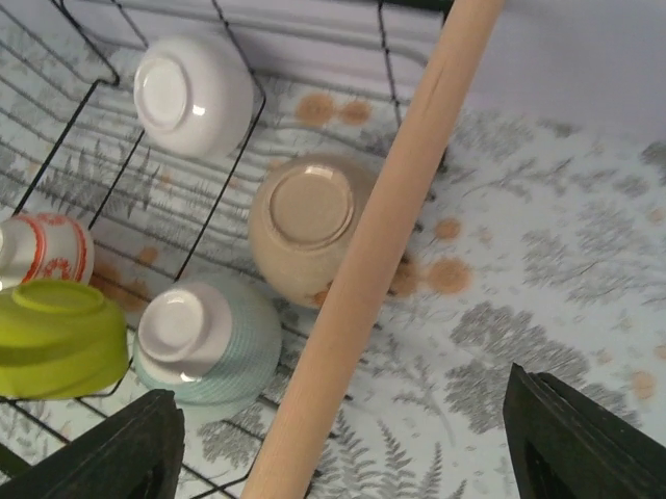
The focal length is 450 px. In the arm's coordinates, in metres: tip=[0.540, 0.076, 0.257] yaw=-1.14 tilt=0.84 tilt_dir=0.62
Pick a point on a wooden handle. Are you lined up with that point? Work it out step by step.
Wooden handle: pixel (289, 456)
Spot straight below the gripper: (420, 425)
Gap right in the picture ~ -0.027 m
Gap up in the picture ~ -0.011 m
Picture right, in the arm's axes = (cos(yaw), sin(yaw)) = (cos(-1.14), sin(-1.14)) = (0.418, -0.909)
Picture up, in the arm's axes = (-sin(yaw), cos(yaw)) = (0.909, 0.418)
Move = gap right * picture right + gap up * picture up = -0.027 * (0.418, -0.909) + (-0.011) * (0.909, 0.418) = (-0.021, 0.020) m
New position = tip + move = (0.540, 0.076) + (-0.021, 0.020) = (0.519, 0.096) m
Length of the move = sqrt((-0.021)**2 + 0.020**2) = 0.029 m
Lined up (within 0.02 m)? 0.029 >= 0.02, so no
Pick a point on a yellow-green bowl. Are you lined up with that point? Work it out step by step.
Yellow-green bowl: pixel (37, 348)
Spot straight below the gripper: (420, 425)
Gap right in the picture ~ -0.232 m
Gap up in the picture ~ 0.045 m
Picture right, in the arm's axes = (cos(yaw), sin(yaw)) = (cos(-1.14), sin(-1.14)) = (0.418, -0.909)
Picture up, in the arm's axes = (-sin(yaw), cos(yaw)) = (0.909, 0.418)
Move = gap right * picture right + gap up * picture up = -0.232 * (0.418, -0.909) + 0.045 * (0.909, 0.418) = (-0.056, 0.230) m
New position = tip + move = (0.540, 0.076) + (-0.056, 0.230) = (0.484, 0.306) m
Length of the move = sqrt((-0.056)**2 + 0.230**2) = 0.237 m
Lined up (within 0.02 m)? 0.237 >= 0.02, so no
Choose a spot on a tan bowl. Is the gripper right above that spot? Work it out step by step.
Tan bowl: pixel (310, 198)
Spot straight below the gripper: (420, 425)
Gap right in the picture ~ -0.053 m
Gap up in the picture ~ 0.137 m
Picture right, in the arm's axes = (cos(yaw), sin(yaw)) = (cos(-1.14), sin(-1.14)) = (0.418, -0.909)
Picture up, in the arm's axes = (-sin(yaw), cos(yaw)) = (0.909, 0.418)
Move = gap right * picture right + gap up * picture up = -0.053 * (0.418, -0.909) + 0.137 * (0.909, 0.418) = (0.102, 0.105) m
New position = tip + move = (0.540, 0.076) + (0.102, 0.105) = (0.642, 0.181) m
Length of the move = sqrt(0.102**2 + 0.105**2) = 0.146 m
Lined up (within 0.02 m)? 0.146 >= 0.02, so no
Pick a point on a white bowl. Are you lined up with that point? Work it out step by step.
White bowl: pixel (194, 87)
Spot straight below the gripper: (420, 425)
Gap right in the picture ~ -0.152 m
Gap up in the picture ~ 0.250 m
Picture right, in the arm's axes = (cos(yaw), sin(yaw)) = (cos(-1.14), sin(-1.14)) = (0.418, -0.909)
Picture up, in the arm's axes = (-sin(yaw), cos(yaw)) = (0.909, 0.418)
Move = gap right * picture right + gap up * picture up = -0.152 * (0.418, -0.909) + 0.250 * (0.909, 0.418) = (0.164, 0.243) m
New position = tip + move = (0.540, 0.076) + (0.164, 0.243) = (0.704, 0.319) m
Length of the move = sqrt(0.164**2 + 0.243**2) = 0.293 m
Lined up (within 0.02 m)? 0.293 >= 0.02, so no
